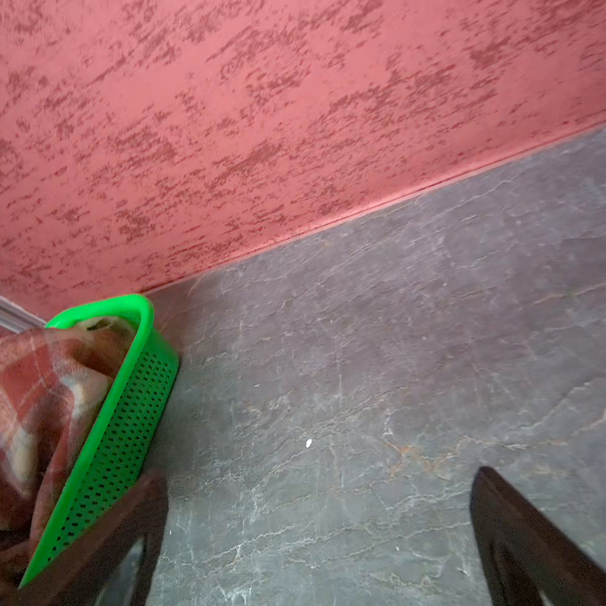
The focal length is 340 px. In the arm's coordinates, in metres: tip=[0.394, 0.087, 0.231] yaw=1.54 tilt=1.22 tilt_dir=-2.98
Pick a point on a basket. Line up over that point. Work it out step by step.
Basket: pixel (129, 419)
Going straight down, the gripper lands at: (456, 557)
Offset right in the picture ~ -0.312 m
Offset up in the picture ~ 0.128 m
Picture right, in the arm's axes = (cos(yaw), sin(yaw)) = (cos(1.54), sin(1.54)) = (0.031, 1.000)
Picture up, in the arm's axes = (-sin(yaw), cos(yaw)) = (-1.000, 0.031)
Move = offset right * picture right + offset up * picture up = -0.312 * (0.031, 1.000) + 0.128 * (-1.000, 0.031) = (-0.138, -0.308) m
Goal = tip + move = (0.394, 0.087) + (-0.138, -0.308) = (0.256, -0.221) m
Length of the move = sqrt((-0.138)**2 + (-0.308)**2) = 0.338 m
Already lined up (within 0.02 m)? 0.338 >= 0.02, so no
